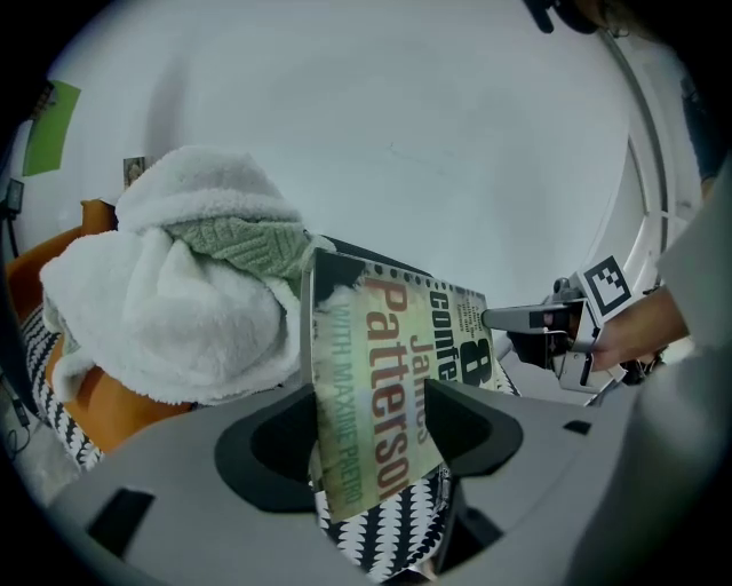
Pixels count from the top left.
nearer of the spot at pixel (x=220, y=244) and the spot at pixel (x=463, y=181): the spot at pixel (x=220, y=244)
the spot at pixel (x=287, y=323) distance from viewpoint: 9.8 inches
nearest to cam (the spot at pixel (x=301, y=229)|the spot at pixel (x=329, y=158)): the spot at pixel (x=301, y=229)
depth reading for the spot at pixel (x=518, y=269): 21.9 inches
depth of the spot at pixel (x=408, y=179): 16.3 inches
